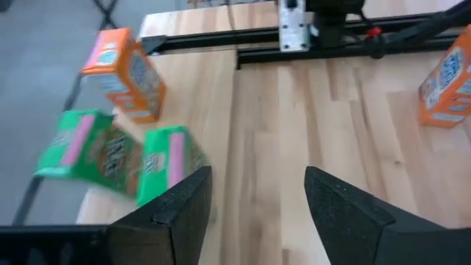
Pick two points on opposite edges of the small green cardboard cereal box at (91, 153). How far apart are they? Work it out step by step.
Actual size ≈ 6.9 cm
Edge pixels: (86, 180), (101, 114)
Apparent size = √((101 - 86)² + (180 - 114)²) = 68 px
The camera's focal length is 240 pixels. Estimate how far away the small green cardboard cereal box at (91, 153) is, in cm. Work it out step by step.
Depth = focal length × actual size / apparent size = 240 × 6.9 / 68 = 24.4 cm
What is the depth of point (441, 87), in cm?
31.4
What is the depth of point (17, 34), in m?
2.15
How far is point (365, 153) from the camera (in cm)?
34.9
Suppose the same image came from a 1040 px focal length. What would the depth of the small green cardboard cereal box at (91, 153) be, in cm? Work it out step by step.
Depth = focal length × actual size / apparent size = 1040 × 6.9 / 68 = 105.5 cm
